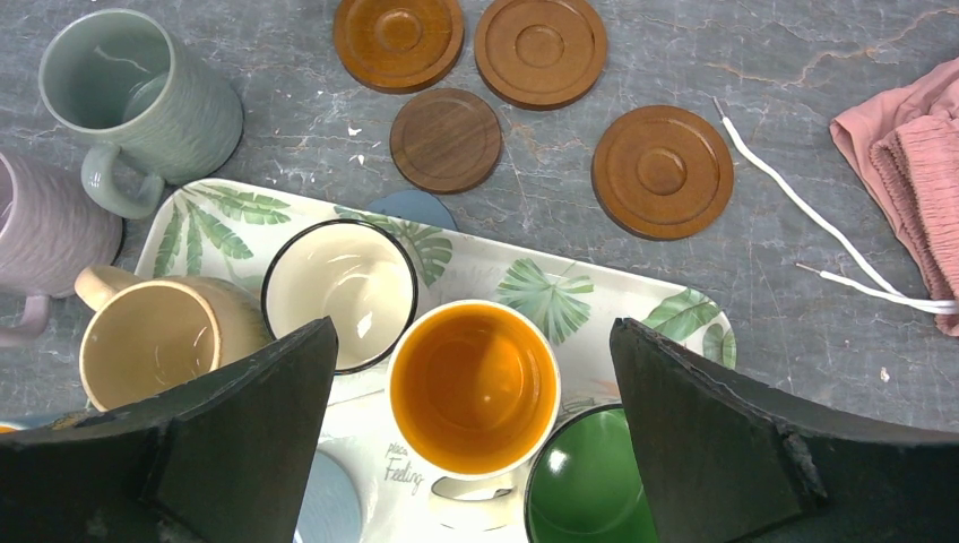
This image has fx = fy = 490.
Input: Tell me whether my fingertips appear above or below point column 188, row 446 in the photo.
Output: above
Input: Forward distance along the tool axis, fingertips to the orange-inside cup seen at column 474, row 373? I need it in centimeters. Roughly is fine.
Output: 9
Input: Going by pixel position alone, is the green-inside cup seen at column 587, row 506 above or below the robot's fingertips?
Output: below
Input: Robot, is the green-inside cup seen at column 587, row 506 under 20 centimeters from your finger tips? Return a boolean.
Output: false
